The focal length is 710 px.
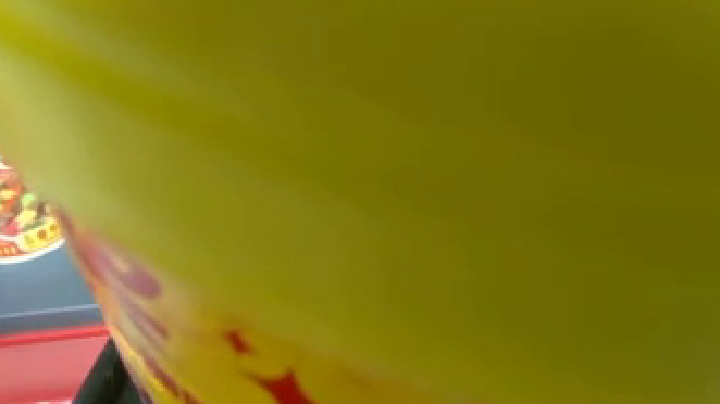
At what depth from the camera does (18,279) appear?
12.74 inches

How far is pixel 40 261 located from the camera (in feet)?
1.084

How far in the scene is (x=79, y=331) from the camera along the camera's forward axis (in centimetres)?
31.0

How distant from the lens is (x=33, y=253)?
33.1 cm
